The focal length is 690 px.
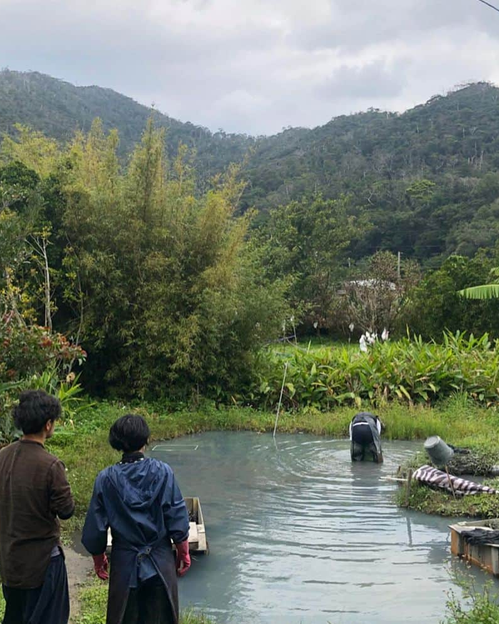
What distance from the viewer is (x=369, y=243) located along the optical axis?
41506 millimetres

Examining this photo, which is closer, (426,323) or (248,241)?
(248,241)

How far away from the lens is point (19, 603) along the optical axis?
3469 mm

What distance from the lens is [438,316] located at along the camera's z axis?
2219cm

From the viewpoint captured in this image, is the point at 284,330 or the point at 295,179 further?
the point at 295,179

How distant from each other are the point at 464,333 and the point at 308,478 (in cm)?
1166

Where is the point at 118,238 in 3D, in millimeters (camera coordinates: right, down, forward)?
(-2702, -1498, 14312)

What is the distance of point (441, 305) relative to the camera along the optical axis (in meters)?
22.0

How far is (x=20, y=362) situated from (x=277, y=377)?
312 inches

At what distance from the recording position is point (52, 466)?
11.2 ft

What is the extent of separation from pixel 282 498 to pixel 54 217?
8.69m

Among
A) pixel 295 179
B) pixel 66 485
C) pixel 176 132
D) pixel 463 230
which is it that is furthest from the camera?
pixel 176 132

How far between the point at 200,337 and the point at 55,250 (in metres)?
3.56

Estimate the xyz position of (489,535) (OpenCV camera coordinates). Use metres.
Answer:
(2.08, 1.94, 5.91)

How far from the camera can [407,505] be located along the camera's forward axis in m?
7.92

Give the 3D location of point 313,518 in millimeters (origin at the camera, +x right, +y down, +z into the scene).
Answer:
(726, 2324, 7655)

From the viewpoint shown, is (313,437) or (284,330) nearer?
(313,437)

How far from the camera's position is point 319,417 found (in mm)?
13248

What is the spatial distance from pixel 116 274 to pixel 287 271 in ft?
58.8

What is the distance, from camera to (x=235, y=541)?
22.8 feet

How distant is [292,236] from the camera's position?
3217 centimetres

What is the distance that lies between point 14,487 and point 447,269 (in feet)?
68.3

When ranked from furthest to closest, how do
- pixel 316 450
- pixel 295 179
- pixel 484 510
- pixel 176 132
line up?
pixel 176 132 → pixel 295 179 → pixel 316 450 → pixel 484 510
